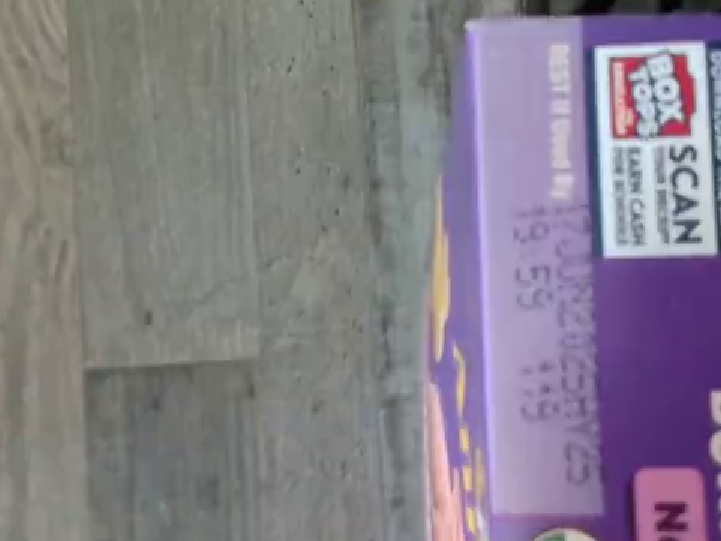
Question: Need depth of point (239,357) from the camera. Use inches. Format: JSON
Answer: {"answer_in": 17.6}

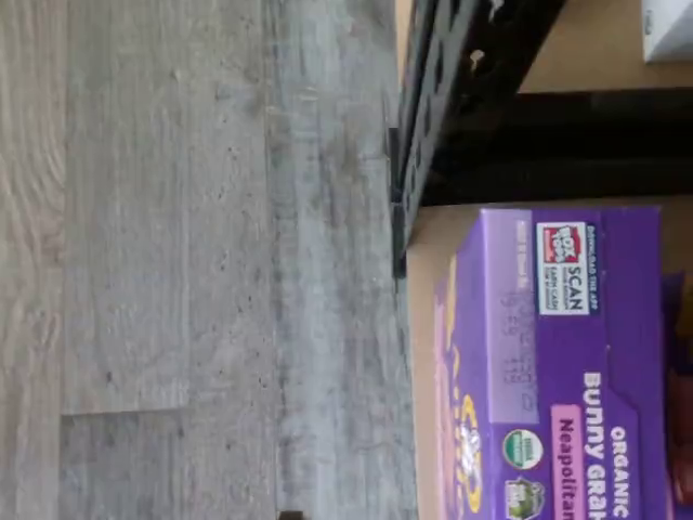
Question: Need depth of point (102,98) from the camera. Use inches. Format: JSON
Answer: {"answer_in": 18.6}

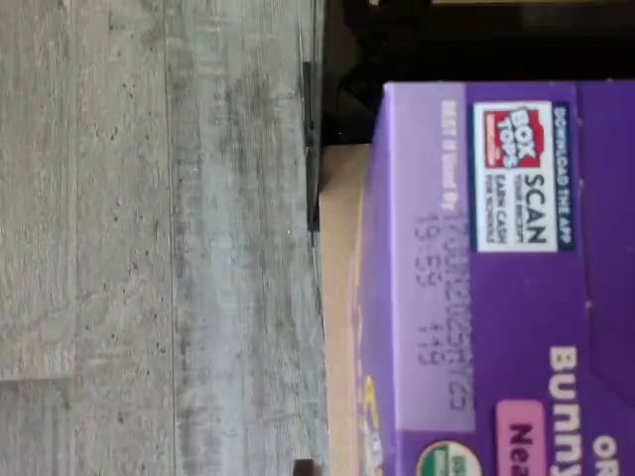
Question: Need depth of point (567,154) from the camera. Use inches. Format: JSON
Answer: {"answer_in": 3.8}

